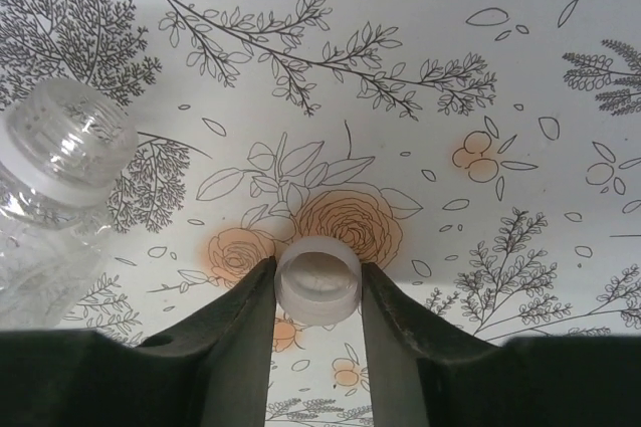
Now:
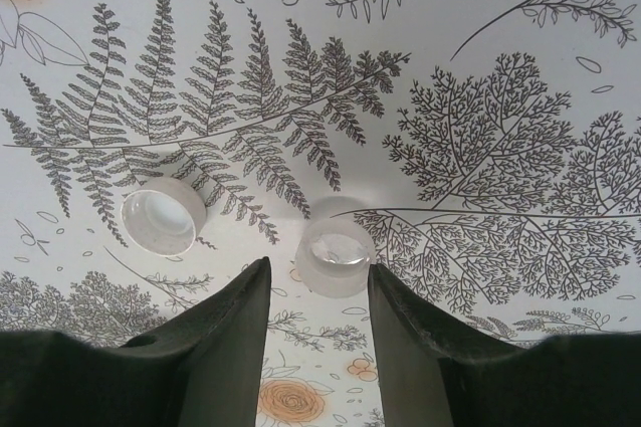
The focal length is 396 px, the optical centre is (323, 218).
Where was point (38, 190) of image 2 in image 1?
out of view
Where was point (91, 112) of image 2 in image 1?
out of view
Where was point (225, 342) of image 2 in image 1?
on the gripper
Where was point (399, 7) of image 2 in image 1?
out of view
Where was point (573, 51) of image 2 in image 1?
out of view
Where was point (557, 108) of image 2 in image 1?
out of view
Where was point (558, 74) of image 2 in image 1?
out of view
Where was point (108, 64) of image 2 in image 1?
out of view
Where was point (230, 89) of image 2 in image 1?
out of view
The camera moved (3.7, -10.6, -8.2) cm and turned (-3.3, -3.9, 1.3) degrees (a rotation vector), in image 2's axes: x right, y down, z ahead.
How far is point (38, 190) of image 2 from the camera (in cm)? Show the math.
Same point in image 1: out of view, so can't triangulate
Depth ≈ 17.2 cm
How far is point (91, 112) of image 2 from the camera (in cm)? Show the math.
Same point in image 1: out of view, so can't triangulate
Depth ≈ 15.0 cm
